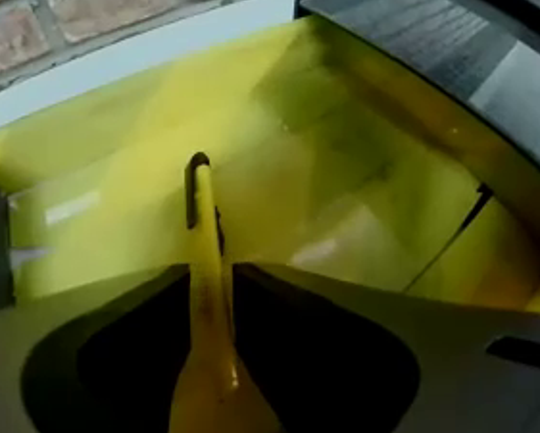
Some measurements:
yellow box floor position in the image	<381, 193>
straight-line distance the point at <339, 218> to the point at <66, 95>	20.9 cm
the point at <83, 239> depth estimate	12.7 cm
